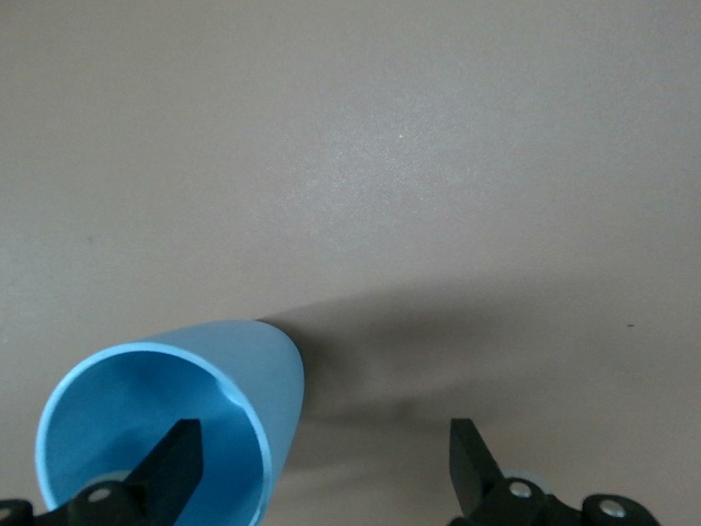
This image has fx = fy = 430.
the depth at the spot at pixel (445, 322)? Use a full sentence. The image puts the spot at pixel (445, 322) at a depth of 214 mm.
Can you tell how far the spot at pixel (232, 156) is from the camera? Use a full sentence. The z-distance from the camera to the spot at pixel (232, 156) is 217 mm.
Range to the spot at pixel (482, 347)? Use a full sentence. The distance between the lens and the spot at pixel (482, 347) is 214 mm.
depth of the spot at pixel (494, 305)
Use a full sentence. From the viewpoint of this photo, the spot at pixel (494, 305) is 211 mm away.
Give the 3D distance separating the spot at pixel (326, 77) and the spot at pixel (445, 322). Use a full sentence. The spot at pixel (326, 77) and the spot at pixel (445, 322) are 135 mm apart.
What depth does the camera see the spot at pixel (326, 77) at? Use a full sentence. The spot at pixel (326, 77) appears at a camera distance of 208 mm.
